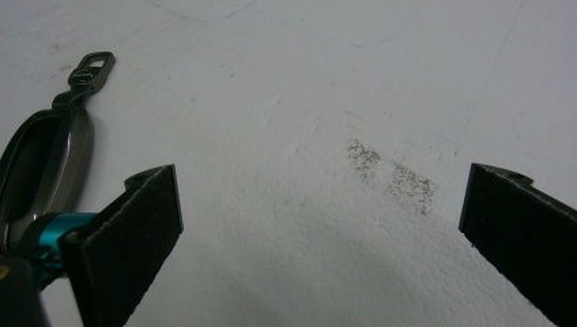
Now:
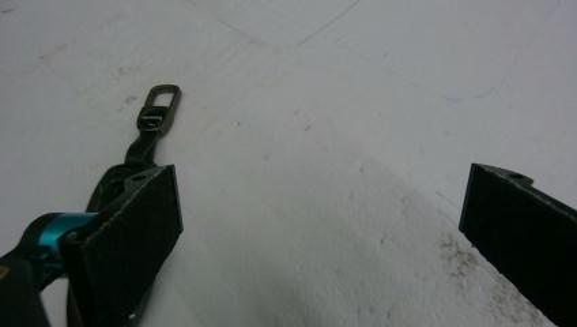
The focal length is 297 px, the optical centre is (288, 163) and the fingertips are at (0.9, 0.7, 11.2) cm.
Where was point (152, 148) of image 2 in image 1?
[83, 98]
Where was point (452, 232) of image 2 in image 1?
[358, 138]
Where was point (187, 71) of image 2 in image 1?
[122, 43]
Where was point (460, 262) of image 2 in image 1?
[365, 158]
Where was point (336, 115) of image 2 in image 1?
[258, 64]
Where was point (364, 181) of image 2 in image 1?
[281, 109]
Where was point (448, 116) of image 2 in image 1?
[355, 58]
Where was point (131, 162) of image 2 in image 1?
[58, 107]
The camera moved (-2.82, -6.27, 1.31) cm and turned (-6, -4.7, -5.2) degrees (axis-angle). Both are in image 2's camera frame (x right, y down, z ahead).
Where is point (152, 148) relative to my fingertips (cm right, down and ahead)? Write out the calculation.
Match in image 1: (83, 98)
Lens distortion: small
Corrected for the turn = (83, 98) rotated by (6, 4.7, 5.2) degrees = (119, 52)
Parallax in y = 52 - 148 = -96 px
Pixels from centre = 52 - 163 = -111 px
Depth = (focal length * move down - pixels from centre * move ahead) / parallax = (297 * (-6.27) - (-111) * 1.31) / (-96) = (-1862.19 - (-145.41)) / (-96) = -1716.78 / (-96) = 17.9 cm
Right of the camera = (x - centre x) * depth / focal length = (152 - 288) * 17.9 / 297 = -8.2 cm
Down from the camera = (y - centre y) * depth / focal length = (148 - 163) * 17.9 / 297 = -0.9 cm
Offset = (right, down, depth) - fingertips = (-8.2, -0.9, 17.9) - (0.9, 0.7, 11.2) = (-9.1, -1.6, 6.7) cm
Would closing now pinch that exact spot? no
